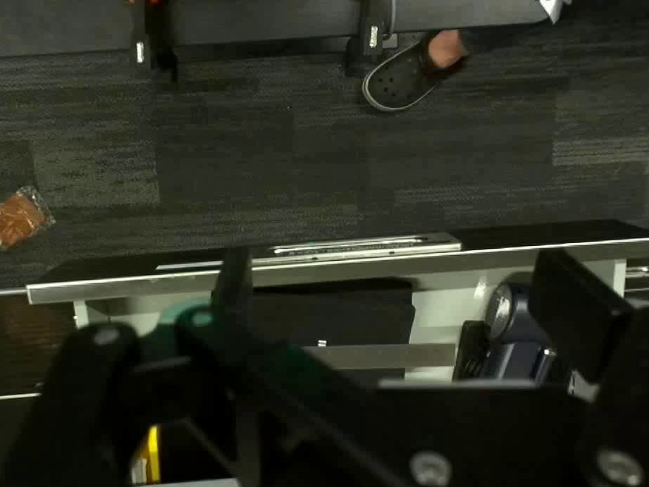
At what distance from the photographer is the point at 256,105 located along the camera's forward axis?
130.4 centimetres

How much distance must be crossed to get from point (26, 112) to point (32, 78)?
86mm

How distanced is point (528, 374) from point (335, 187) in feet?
2.87

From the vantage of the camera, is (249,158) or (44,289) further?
(249,158)

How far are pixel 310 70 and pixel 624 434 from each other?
4.287 ft

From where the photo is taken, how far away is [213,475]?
0.55 m

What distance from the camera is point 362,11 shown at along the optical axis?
1.975 ft

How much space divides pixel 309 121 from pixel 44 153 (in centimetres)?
68.8

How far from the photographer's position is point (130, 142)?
1.31m

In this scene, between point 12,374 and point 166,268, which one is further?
point 12,374

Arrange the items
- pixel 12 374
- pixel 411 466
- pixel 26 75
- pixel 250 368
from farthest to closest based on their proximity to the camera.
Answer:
pixel 26 75 → pixel 12 374 → pixel 250 368 → pixel 411 466

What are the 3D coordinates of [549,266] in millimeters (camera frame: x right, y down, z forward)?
(65, 7, 154)

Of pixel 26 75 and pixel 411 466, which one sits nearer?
pixel 411 466

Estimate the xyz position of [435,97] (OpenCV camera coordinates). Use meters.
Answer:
(0.280, -0.372, 1.332)

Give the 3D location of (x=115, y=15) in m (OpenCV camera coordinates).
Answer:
(-0.241, -0.263, 0.586)

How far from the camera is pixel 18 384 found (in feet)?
2.34

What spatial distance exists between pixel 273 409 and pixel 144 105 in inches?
52.65

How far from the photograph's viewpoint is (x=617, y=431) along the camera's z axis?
0.07 metres

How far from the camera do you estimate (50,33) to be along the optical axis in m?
0.59

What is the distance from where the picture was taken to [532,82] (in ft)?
4.41

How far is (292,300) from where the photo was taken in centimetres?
51.5

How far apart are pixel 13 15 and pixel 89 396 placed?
0.66m

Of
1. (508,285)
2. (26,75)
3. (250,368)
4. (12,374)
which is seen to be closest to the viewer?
(250,368)
